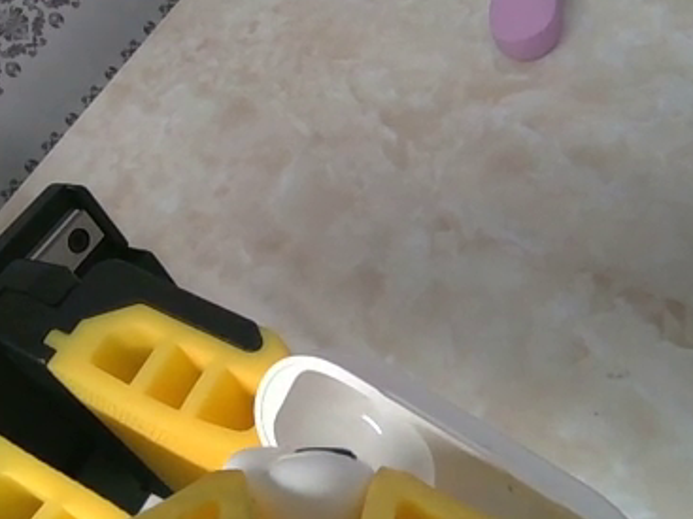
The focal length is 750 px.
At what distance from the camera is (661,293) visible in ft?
1.208

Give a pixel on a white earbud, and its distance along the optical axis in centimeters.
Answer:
(320, 502), 8.6 centimeters

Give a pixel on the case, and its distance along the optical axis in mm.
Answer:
(495, 465), 94 mm

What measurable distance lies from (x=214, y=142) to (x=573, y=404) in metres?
0.323

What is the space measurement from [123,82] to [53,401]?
21.22 inches

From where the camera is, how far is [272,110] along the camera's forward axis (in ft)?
1.780

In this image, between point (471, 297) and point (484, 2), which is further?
point (484, 2)

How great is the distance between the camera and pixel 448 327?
40.7 centimetres

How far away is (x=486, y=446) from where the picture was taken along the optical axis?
96mm

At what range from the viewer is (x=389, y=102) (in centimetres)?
49.8

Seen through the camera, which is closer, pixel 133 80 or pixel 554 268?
pixel 554 268

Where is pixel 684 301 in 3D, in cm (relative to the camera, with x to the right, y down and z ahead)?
(16.1, 2.0, 36.2)

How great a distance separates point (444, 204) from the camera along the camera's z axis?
44.3 cm

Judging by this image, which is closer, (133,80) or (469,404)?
(469,404)

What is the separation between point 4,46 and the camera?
2.097 feet

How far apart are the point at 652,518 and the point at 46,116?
2.002 ft

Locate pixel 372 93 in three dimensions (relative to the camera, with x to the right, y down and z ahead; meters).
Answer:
(0.018, -0.114, 0.508)

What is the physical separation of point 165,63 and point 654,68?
392mm

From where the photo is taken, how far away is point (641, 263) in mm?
379
